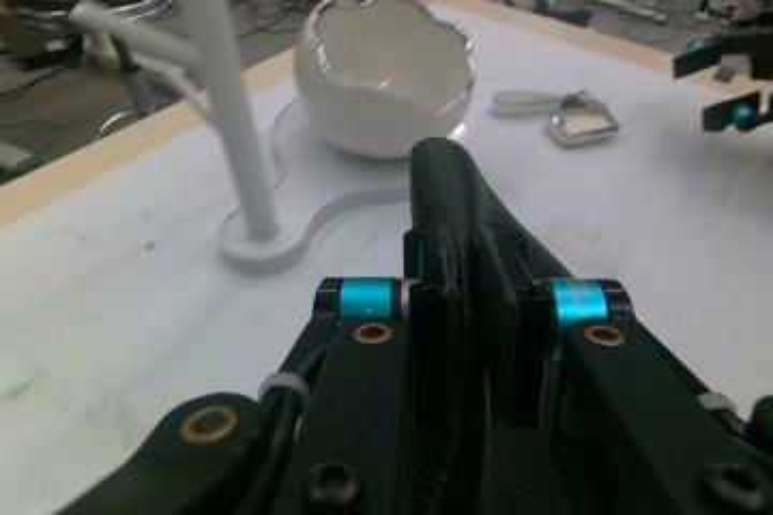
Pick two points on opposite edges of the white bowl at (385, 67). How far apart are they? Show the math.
Actual size ≈ 12.9 cm
Edge pixels: (297, 79), (473, 79)
Apparent size = 473 − 297 = 176 px
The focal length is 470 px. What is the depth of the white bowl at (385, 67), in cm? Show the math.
Depth = focal length × actual size ÷ apparent size = 470 × 12.9 ÷ 176 = 34.4 cm
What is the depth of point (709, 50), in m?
0.408
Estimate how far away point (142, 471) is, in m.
0.052
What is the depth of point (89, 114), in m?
1.510
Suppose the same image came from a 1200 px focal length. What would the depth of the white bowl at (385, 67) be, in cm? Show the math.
Depth = focal length × actual size ÷ apparent size = 1200 × 12.9 ÷ 176 = 88.0 cm
